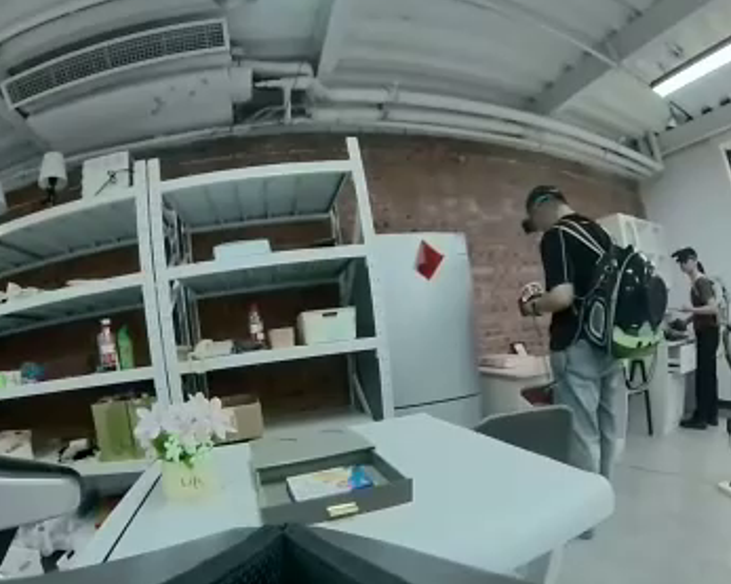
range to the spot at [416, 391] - 5.0 feet
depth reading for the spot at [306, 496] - 1.3 feet
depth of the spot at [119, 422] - 3.4 feet
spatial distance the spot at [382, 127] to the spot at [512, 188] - 3.9 feet
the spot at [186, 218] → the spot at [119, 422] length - 3.9 feet
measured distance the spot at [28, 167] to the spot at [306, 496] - 8.8 feet
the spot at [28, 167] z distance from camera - 4.7 feet
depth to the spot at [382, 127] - 7.6 feet
